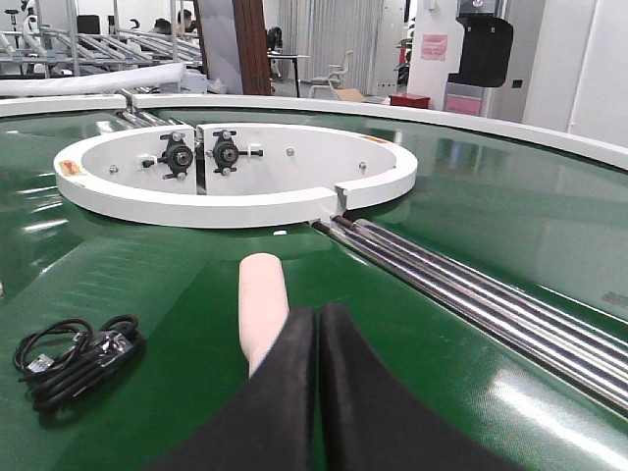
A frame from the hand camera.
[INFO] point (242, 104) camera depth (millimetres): 1661
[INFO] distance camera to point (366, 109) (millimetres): 1628
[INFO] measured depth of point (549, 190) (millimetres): 898
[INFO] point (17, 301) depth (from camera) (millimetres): 458
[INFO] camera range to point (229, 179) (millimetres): 1152
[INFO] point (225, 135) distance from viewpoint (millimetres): 1118
